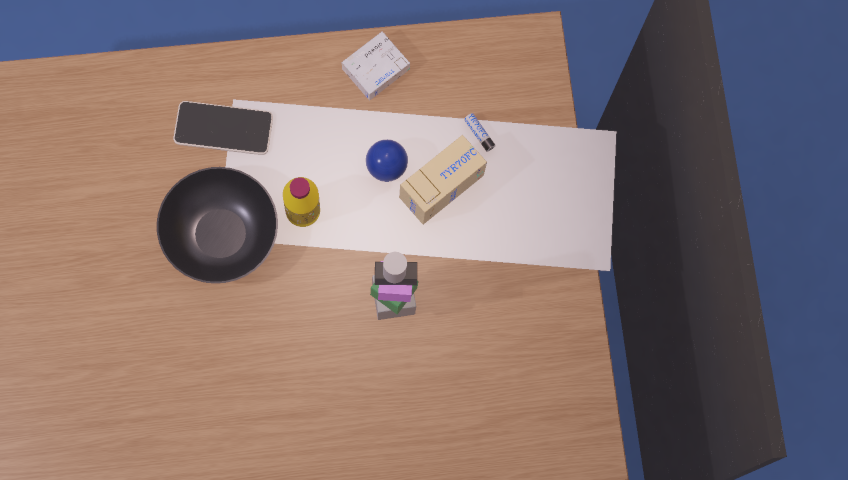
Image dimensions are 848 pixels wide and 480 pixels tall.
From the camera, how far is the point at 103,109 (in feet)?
8.05

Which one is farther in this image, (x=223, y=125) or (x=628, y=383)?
(x=628, y=383)

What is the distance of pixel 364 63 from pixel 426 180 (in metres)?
0.23

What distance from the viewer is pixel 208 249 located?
2.40 m

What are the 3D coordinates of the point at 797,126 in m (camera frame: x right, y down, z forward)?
(0.793, -0.241, 3.255)

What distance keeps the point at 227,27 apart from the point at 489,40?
0.93 m

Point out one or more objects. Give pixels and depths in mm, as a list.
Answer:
- box [442,179]: 2369 mm
- cylinder [394,267]: 2151 mm

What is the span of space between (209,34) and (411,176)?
104.5cm

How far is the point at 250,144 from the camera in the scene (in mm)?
2440

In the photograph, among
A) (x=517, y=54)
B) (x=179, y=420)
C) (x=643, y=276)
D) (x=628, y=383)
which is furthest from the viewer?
(x=628, y=383)

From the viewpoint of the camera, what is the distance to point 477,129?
245.1 cm

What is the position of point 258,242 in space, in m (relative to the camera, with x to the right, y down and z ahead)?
(-0.258, 0.004, 2.391)

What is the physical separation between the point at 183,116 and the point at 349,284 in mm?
381

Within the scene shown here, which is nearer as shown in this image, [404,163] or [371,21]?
[404,163]

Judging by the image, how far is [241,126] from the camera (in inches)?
96.33

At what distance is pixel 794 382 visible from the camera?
311.4 cm

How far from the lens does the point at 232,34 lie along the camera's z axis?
3258 millimetres

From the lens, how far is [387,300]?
2.28 m
